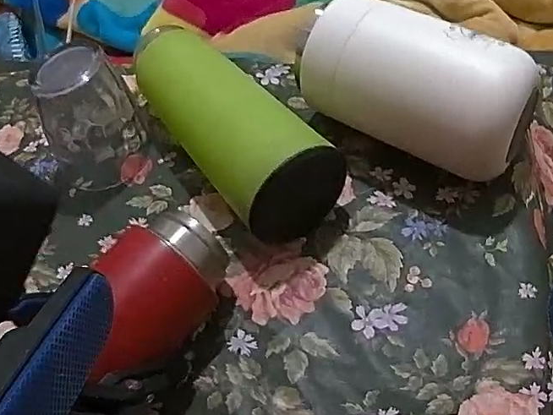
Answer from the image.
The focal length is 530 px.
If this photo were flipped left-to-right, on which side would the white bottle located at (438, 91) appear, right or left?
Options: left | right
left
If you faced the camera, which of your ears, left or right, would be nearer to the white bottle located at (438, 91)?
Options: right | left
left
